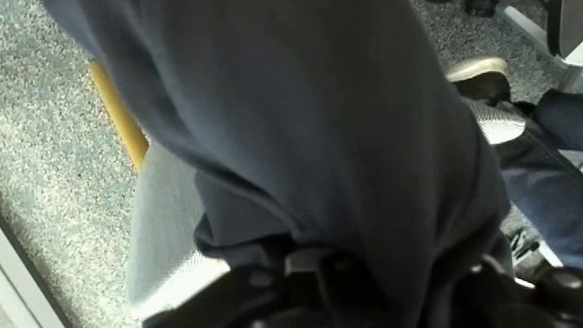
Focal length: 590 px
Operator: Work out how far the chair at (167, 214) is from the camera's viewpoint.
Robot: 55.8cm.
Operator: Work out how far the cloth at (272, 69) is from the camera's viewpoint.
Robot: 12.1cm.
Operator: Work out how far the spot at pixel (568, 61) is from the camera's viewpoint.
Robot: 47.1cm.
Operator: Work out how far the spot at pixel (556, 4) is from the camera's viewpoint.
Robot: 45.2cm.
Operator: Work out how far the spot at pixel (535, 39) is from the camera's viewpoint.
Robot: 137.2cm.
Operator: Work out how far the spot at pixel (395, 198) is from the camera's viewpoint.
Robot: 11.8cm.
